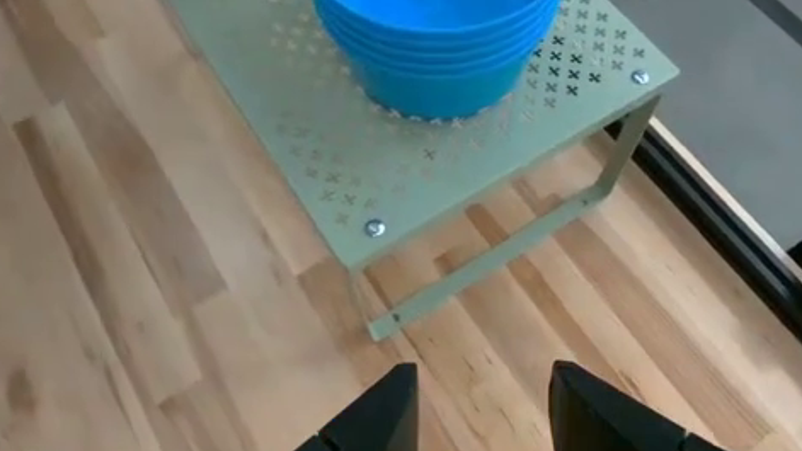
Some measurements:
What's the image-vertical offset of the blue bowl at (414, 11) from the gripper's line in the wrist camera? (in cm) No need to be exact. Reply in plain English.
=> Shift 9 cm up to line up.
Relative to where the hand is now, is the blue bowl at (414, 11) left or right? Reply in plain English.
=> left
how much further forward from the gripper tips to the blue bowl at (414, 11)
(in cm) No need to be exact. Reply in plain English.
=> Roughly 23 cm ahead of the tips.
